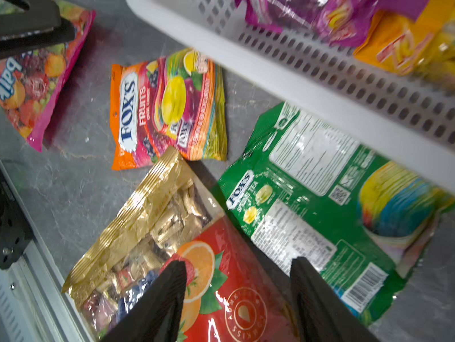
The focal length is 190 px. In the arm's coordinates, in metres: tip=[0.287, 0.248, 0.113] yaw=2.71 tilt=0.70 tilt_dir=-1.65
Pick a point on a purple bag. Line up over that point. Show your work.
Purple bag: pixel (337, 19)
Spot straight below the gripper: (265, 242)
Offset right in the image: about 0.068 m
Offset up in the image: about 0.172 m
Image right, in the arm's axes = (cos(yaw), sin(yaw)) = (cos(2.71), sin(2.71)) = (-0.908, 0.418)
Image up, in the arm's axes = (-sin(yaw), cos(yaw)) = (-0.418, -0.908)
Move = offset right * image right + offset up * image up = 0.068 * (-0.908, 0.418) + 0.172 * (-0.418, -0.908) = (-0.134, -0.128) m
Goal = tip + move = (0.287, 0.248) + (-0.134, -0.128) = (0.153, 0.120) m
Length of the move = sqrt((-0.134)^2 + (-0.128)^2) = 0.185 m
Lined up already (within 0.02 m)? 0.185 >= 0.02, so no
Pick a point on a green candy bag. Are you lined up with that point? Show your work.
Green candy bag: pixel (320, 201)
Spot straight below the gripper: (265, 242)
Offset right in the image: about 0.049 m
Offset up in the image: about 0.036 m
Image right, in the arm's axes = (cos(yaw), sin(yaw)) = (cos(2.71), sin(2.71)) = (-0.908, 0.418)
Image up, in the arm's axes = (-sin(yaw), cos(yaw)) = (-0.418, -0.908)
Move = offset right * image right + offset up * image up = 0.049 * (-0.908, 0.418) + 0.036 * (-0.418, -0.908) = (-0.060, -0.012) m
Goal = tip + move = (0.287, 0.248) + (-0.060, -0.012) = (0.227, 0.236) m
Length of the move = sqrt((-0.060)^2 + (-0.012)^2) = 0.061 m
Lined up (within 0.02 m)? 0.061 >= 0.02, so no
